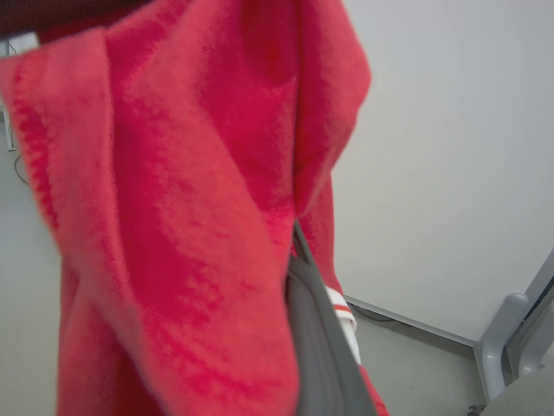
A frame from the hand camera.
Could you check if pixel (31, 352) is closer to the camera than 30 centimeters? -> no
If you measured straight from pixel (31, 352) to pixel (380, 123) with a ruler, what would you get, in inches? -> 35.4 inches
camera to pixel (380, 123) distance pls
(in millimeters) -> 558 millimeters
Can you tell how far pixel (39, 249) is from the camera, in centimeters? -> 90.3 centimeters
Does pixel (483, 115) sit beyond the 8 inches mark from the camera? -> yes
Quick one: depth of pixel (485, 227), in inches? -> 21.8 inches
